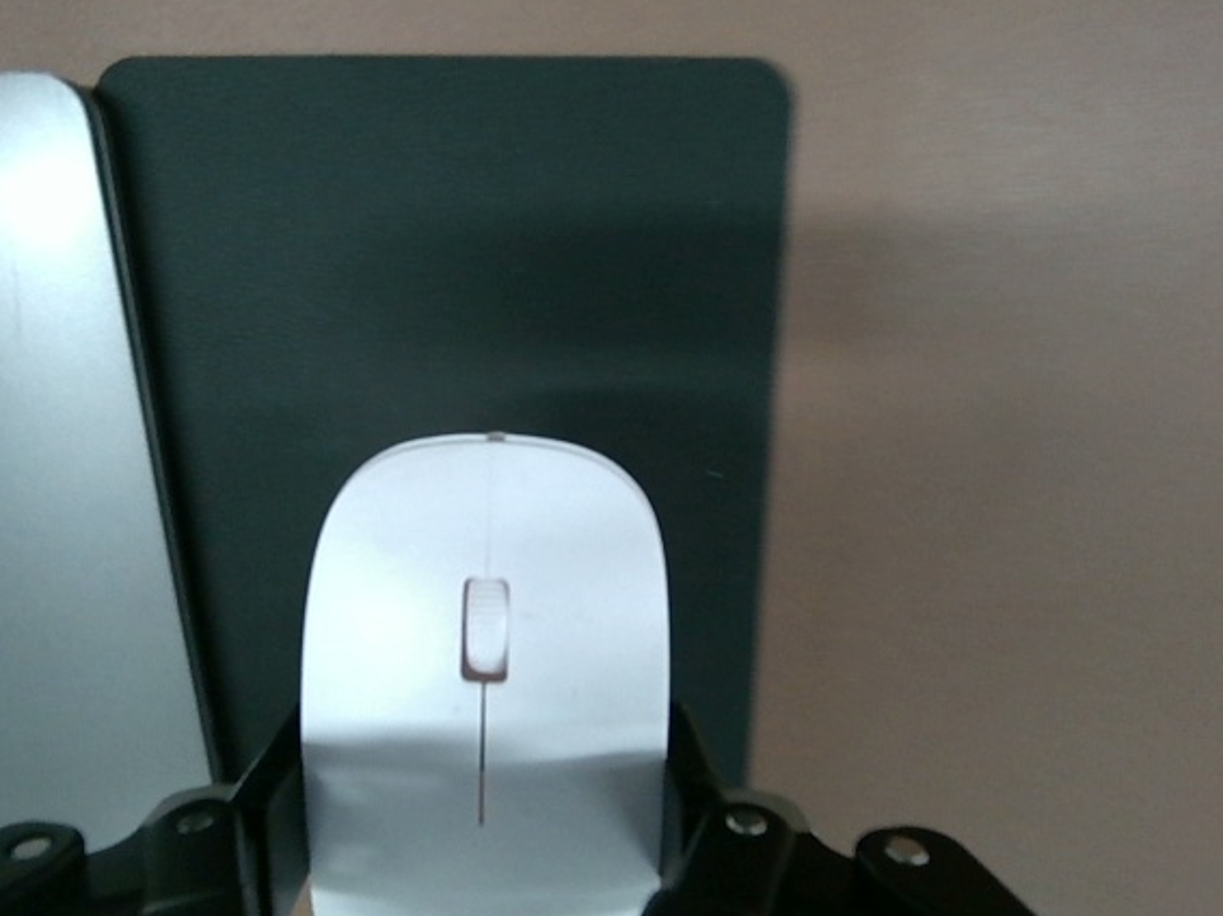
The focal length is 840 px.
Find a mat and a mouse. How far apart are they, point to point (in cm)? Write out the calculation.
Mat: pixel (448, 251), depth ≈ 20.2 cm
Mouse: pixel (489, 638), depth ≈ 12.6 cm
Difference in the image plane ≈ 7.8 cm
Depth difference = 20.2 - 12.6 = 7.6 cm
Straight-line distance = sqrt(difference in the image plane^2 + depth difference^2) = sqrt(7.8^2 + 7.6^2) = 10.9 cm
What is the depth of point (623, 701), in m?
0.128
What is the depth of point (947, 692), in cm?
23.9
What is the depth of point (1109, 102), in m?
0.201
